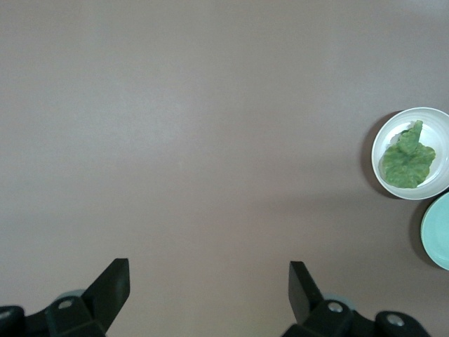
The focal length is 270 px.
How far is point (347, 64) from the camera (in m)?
0.58
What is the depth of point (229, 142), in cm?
61.0
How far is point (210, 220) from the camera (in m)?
0.63
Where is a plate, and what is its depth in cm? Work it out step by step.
Location: (433, 137)
Endpoints: (410, 109), (410, 199)
Size in the image = 199 - 109 = 90 px
Physical size ~ 19.5 cm
Depth = focal length * physical size / size in the image = 270 * 19.5 / 90 = 58.5 cm
